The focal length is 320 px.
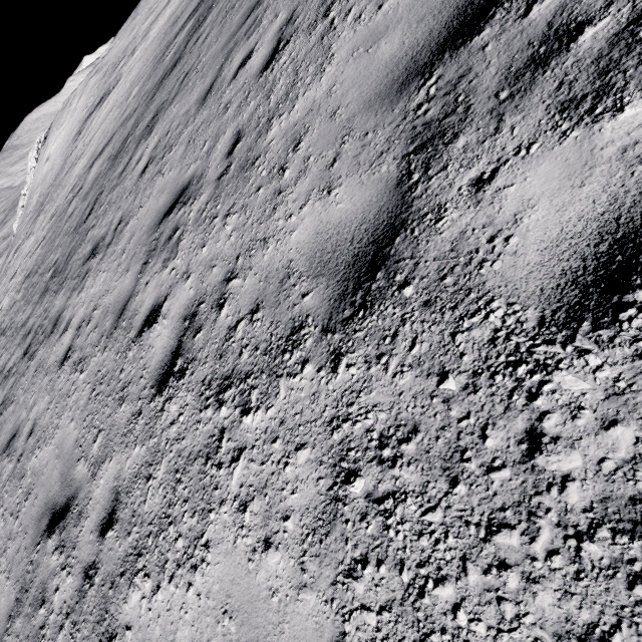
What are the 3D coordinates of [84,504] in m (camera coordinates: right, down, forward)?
(-2.39, 1.86, 3.25)

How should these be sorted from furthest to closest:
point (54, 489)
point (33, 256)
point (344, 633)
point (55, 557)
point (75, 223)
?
point (33, 256) → point (75, 223) → point (54, 489) → point (55, 557) → point (344, 633)

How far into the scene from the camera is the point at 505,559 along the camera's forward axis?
3.53 ft

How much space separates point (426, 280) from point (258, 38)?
5.42 metres

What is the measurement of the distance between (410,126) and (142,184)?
20.7ft

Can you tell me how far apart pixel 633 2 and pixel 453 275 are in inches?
54.7

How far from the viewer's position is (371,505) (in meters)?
1.41

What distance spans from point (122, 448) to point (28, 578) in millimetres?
2106

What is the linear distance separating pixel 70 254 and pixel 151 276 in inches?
278

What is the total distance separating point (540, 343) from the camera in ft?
3.96

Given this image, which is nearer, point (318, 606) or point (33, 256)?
point (318, 606)

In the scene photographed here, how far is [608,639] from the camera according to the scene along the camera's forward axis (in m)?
0.89

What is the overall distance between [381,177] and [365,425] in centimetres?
152

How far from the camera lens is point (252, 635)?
5.17 feet

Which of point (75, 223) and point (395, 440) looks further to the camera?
point (75, 223)

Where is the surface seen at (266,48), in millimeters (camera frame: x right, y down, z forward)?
(-757, -3772, 4445)

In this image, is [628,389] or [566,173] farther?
[566,173]

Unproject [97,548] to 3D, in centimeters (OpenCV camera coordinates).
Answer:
(-194, 198, 279)

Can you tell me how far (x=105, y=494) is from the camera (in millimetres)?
3033

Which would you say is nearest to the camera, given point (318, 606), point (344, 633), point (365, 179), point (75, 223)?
point (344, 633)

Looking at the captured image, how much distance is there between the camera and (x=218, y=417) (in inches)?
91.0

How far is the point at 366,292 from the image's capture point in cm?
181

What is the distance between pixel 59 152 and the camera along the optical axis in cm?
2536
